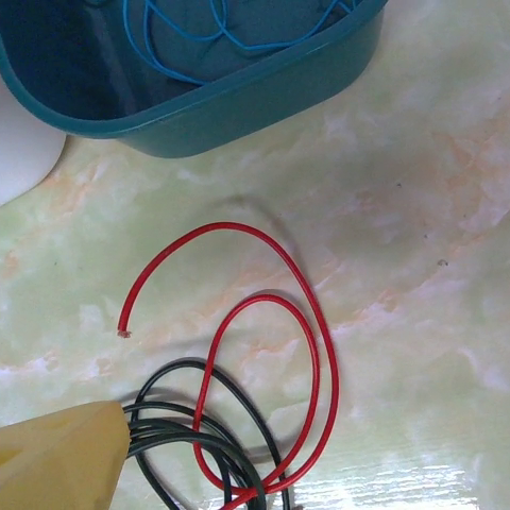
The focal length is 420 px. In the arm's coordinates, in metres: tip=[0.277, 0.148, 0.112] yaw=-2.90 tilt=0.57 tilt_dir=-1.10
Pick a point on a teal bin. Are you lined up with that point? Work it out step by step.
Teal bin: at (68, 63)
Where the gripper would land: (358, 359)
Error right in the image ≈ -0.127 m
Error up in the image ≈ 0.140 m
Image right, in the arm's axes = (cos(yaw), sin(yaw)) = (cos(-2.90), sin(-2.90)) = (-0.971, -0.239)
Image up, in the arm's axes = (-sin(yaw), cos(yaw)) = (0.239, -0.971)
Move = error right · image right + error up · image up = -0.127 · (-0.971, -0.239) + 0.140 · (0.239, -0.971) = (0.157, -0.106) m
Target = tip + move = (0.277, 0.148) + (0.157, -0.106) = (0.434, 0.042) m
Length of the move = √(0.157² + (-0.106)²) = 0.189 m
Lined up (within 0.02 m)? 0.189 ≥ 0.02, so no
